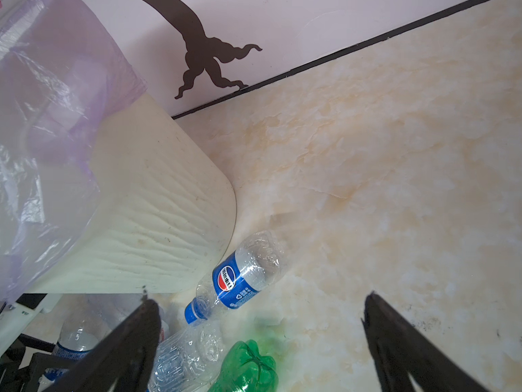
The arm brings its fingertips to the green bottle at column 248, row 374 by translating the gripper 0.01 m left, 0.19 m down and 0.06 m forward.
